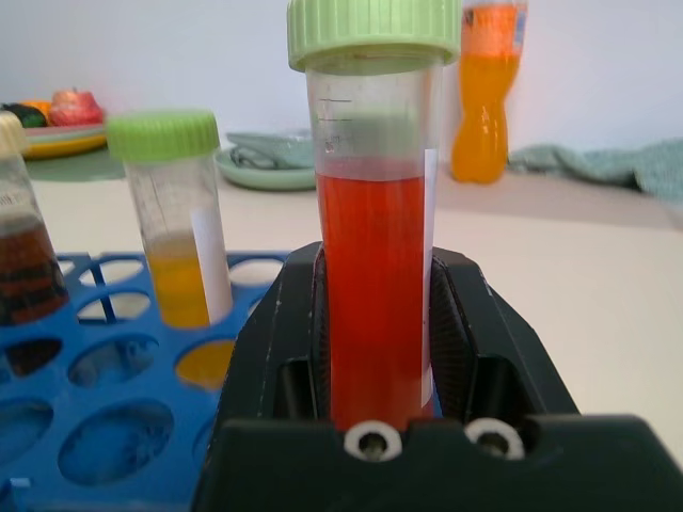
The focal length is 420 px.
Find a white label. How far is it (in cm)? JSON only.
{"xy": [207, 228], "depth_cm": 14.0}
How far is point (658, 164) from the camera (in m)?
0.43
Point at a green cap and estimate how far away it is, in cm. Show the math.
Position in the image: (143, 138)
Opposite edges: (108, 139), (217, 133)
Apparent span = √((217 - 108)² + (139 - 133)²) = 109 px
True span ≈ 3.2 cm
Depth = focal length · true span / apparent span = 420 · 3.2 / 109 = 12.3 cm
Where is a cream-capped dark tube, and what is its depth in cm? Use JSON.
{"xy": [374, 58], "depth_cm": 7.5}
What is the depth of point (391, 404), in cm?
9.8
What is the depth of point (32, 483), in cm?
9.5
